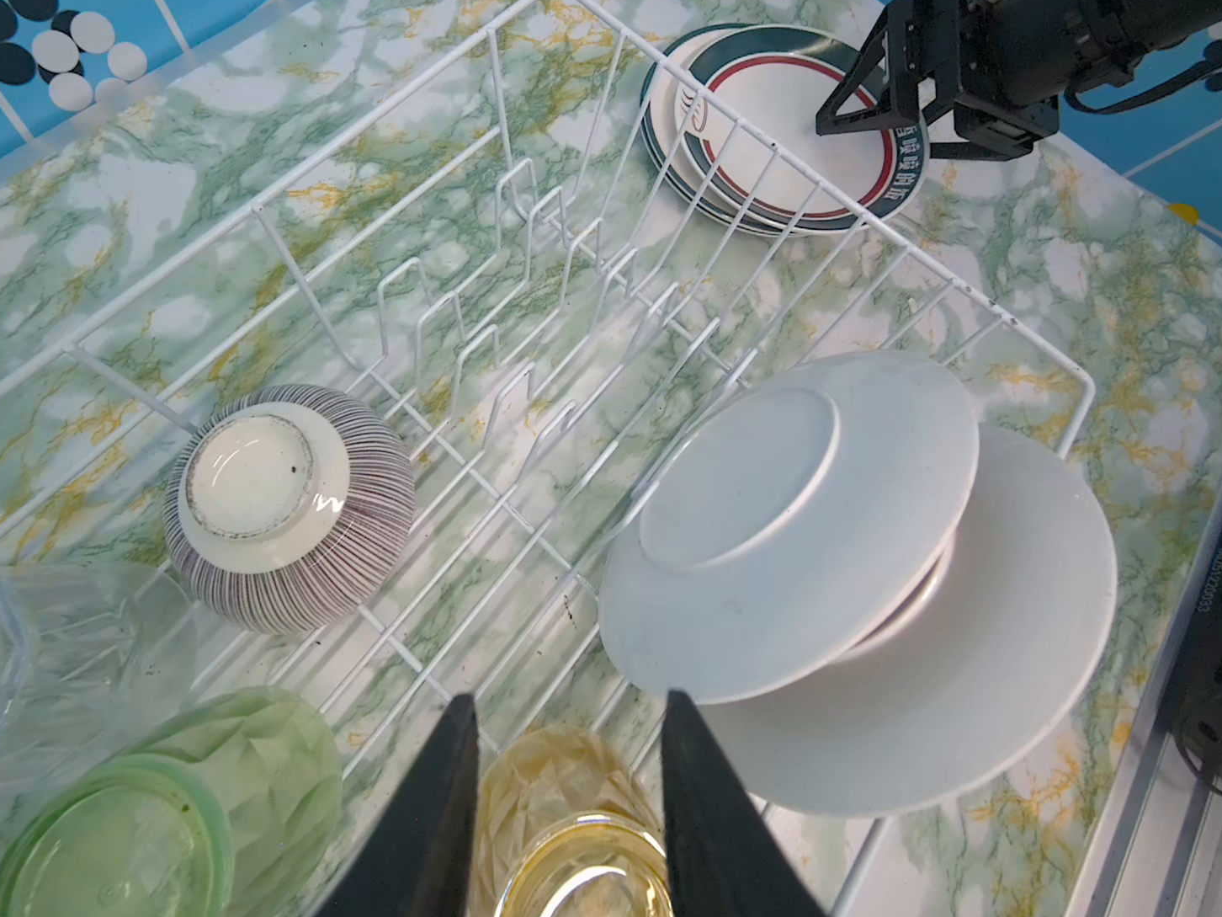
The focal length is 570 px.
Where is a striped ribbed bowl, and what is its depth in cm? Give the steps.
Location: (288, 519)
Endpoints: (199, 434), (382, 583)
Apparent span = sqrt((382 - 199)**2 + (583 - 434)**2) = 236 px
Actual span ~ 10.0 cm
Depth = focal length * actual span / apparent span = 570 * 10.0 / 236 = 24.2 cm
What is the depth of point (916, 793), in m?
0.17
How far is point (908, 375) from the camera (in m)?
0.22
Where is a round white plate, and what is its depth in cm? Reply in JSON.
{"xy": [776, 69], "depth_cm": 43.9}
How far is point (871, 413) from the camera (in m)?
0.21
